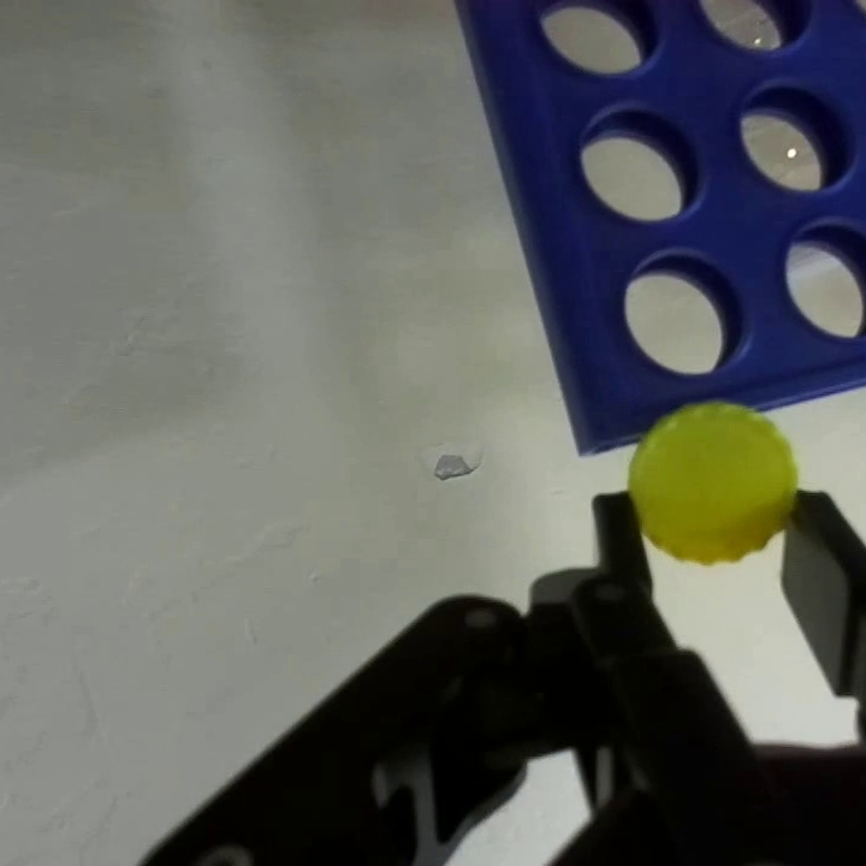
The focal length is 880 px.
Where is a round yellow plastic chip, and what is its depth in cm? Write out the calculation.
Location: (715, 473)
Endpoints: (629, 482), (796, 482)
Span in the image = 796 - 629 = 167 px
Physical span: about 3.1 cm
Depth = focal length * physical span / span in the image = 880 * 3.1 / 167 = 16.3 cm
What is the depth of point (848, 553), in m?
0.14
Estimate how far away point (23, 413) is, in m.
0.28
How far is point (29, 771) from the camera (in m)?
0.26
